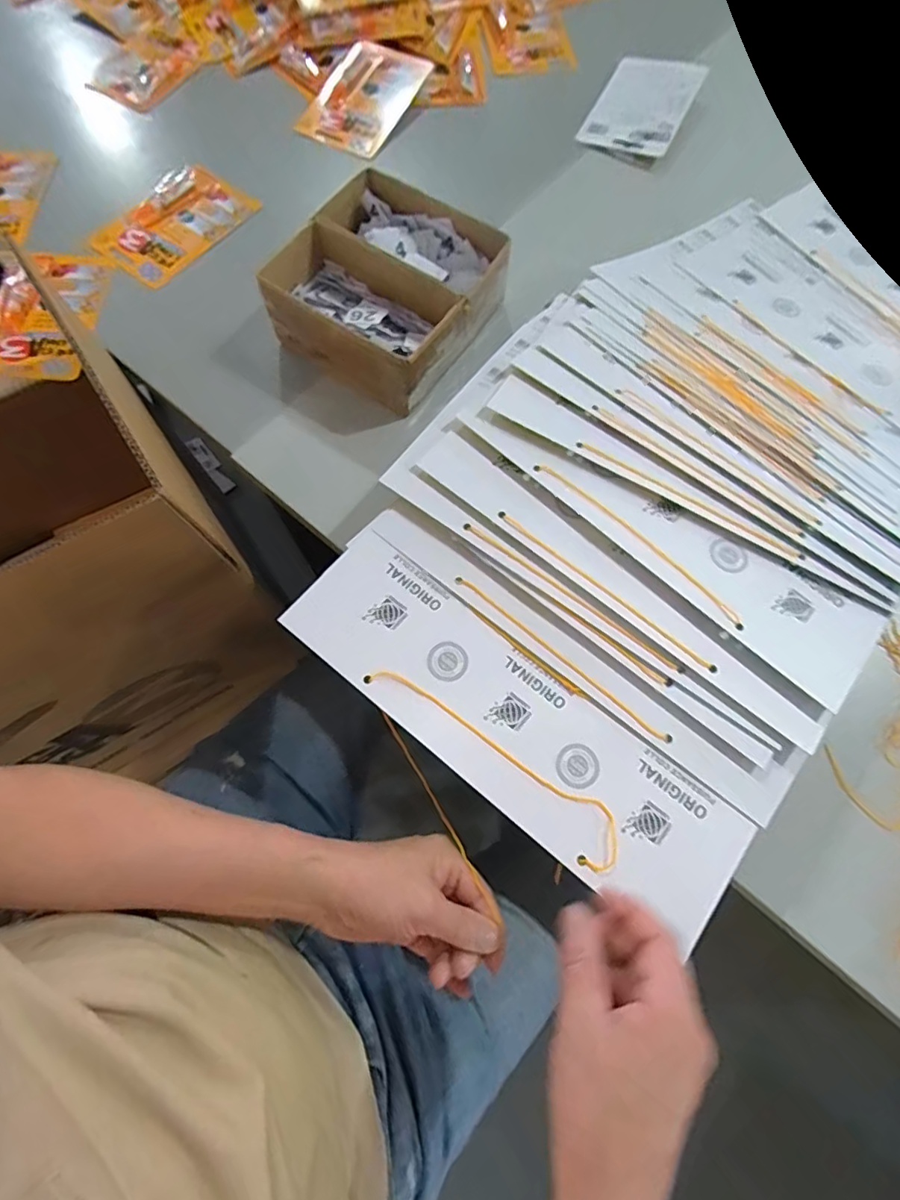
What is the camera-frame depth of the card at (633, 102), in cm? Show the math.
Opposite edges: (576, 141), (708, 67)
Real size across the line of sight ~ 17.8 cm
Size in pixels = sqrt((708 - 576)**2 + (141 - 67)**2) = 151 px
Focal length ~ 540 px
Distance from the camera = focal length * real size / size in pixels = 540 * 17.8 / 151 = 63.7 cm
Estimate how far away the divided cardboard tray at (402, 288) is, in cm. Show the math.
Opposite edges: (298, 232), (474, 340)
Real size across the line of sight ~ 19.9 cm
Size in pixels = sqrt((474 - 298)**2 + (340 - 232)**2) = 206 px
Distance from the camera = focal length * real size / size in pixels = 540 * 19.9 / 206 = 52.2 cm
